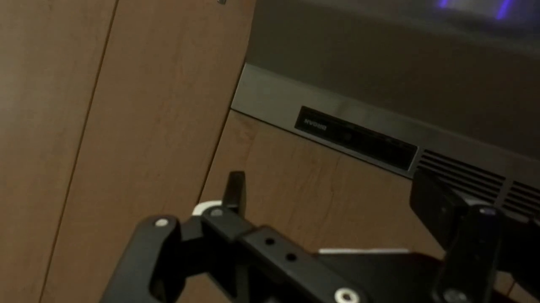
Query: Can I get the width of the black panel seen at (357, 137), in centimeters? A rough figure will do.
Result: Around 3 centimeters.
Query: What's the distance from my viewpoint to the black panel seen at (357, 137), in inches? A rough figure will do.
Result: Around 14 inches.
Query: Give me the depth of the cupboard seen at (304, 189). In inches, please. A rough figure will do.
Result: Around 16 inches.
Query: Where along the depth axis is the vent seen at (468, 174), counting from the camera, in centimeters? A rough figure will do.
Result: Around 33 centimeters.
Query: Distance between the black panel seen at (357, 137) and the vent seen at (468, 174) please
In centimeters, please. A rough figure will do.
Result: Around 12 centimeters.
